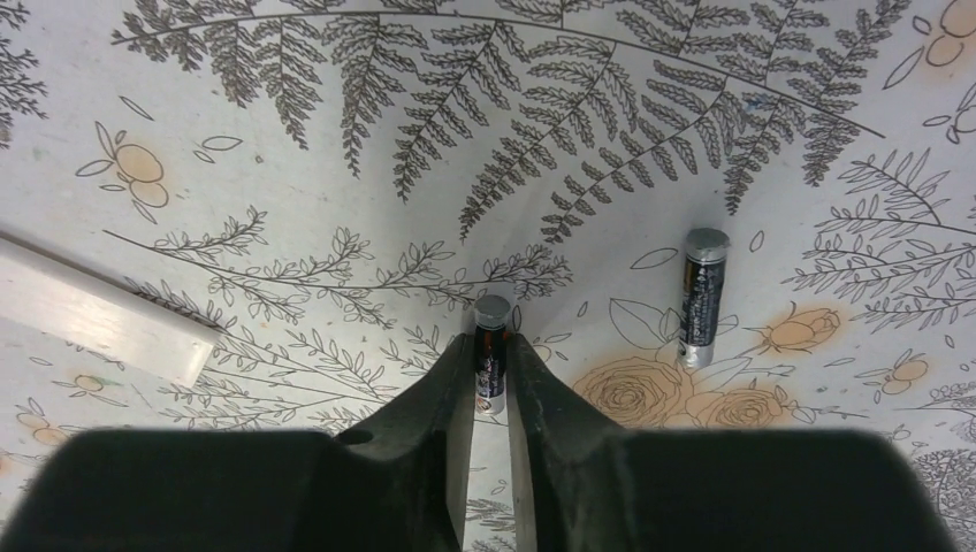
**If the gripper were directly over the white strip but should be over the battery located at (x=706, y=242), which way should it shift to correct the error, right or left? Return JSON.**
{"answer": "right"}

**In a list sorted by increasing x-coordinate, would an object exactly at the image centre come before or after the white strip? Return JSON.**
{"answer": "after"}

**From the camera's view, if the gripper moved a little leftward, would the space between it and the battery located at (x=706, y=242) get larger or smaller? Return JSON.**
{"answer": "larger"}

